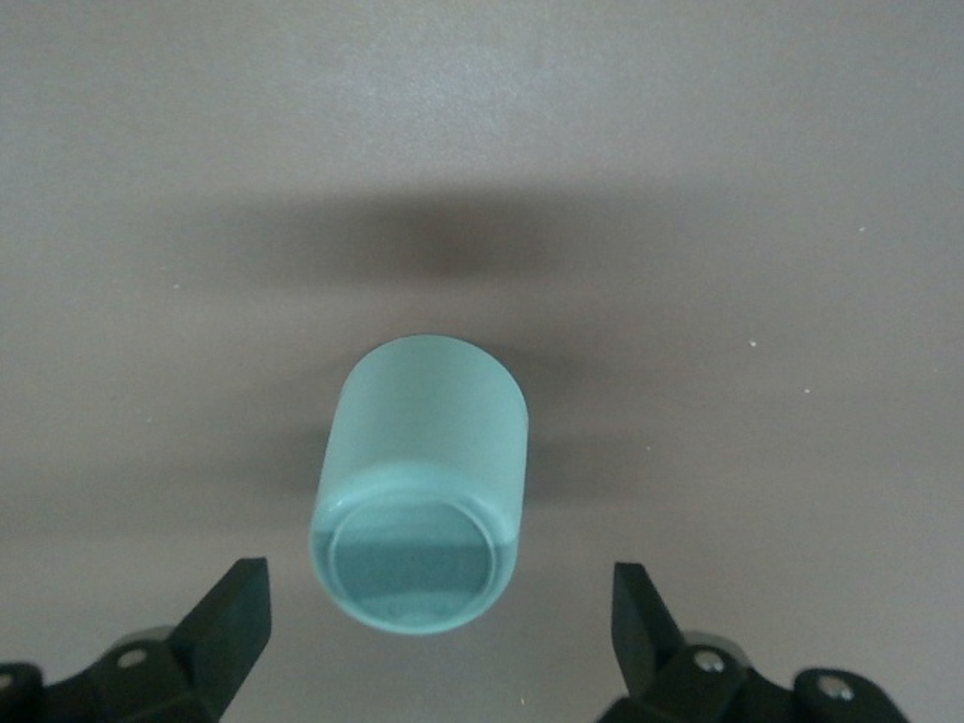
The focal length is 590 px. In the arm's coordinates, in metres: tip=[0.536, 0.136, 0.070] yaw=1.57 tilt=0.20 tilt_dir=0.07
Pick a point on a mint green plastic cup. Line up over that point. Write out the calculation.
Mint green plastic cup: pixel (416, 520)
Where the gripper would land: (447, 576)
Offset right in the image ~ -0.007 m
Offset up in the image ~ 0.024 m
Image right, in the arm's axes = (cos(yaw), sin(yaw)) = (cos(1.57), sin(1.57)) = (0.001, 1.000)
Image up, in the arm's axes = (-sin(yaw), cos(yaw)) = (-1.000, 0.001)
Move = offset right * image right + offset up * image up = -0.007 * (0.001, 1.000) + 0.024 * (-1.000, 0.001) = (-0.024, -0.007) m
Target = tip + move = (0.536, 0.136) + (-0.024, -0.007) = (0.512, 0.129) m
Distance to move = sqrt((-0.024)**2 + (-0.007)**2) = 0.025 m
Lined up before the move (within 0.02 m)? 0.025 >= 0.02, so no
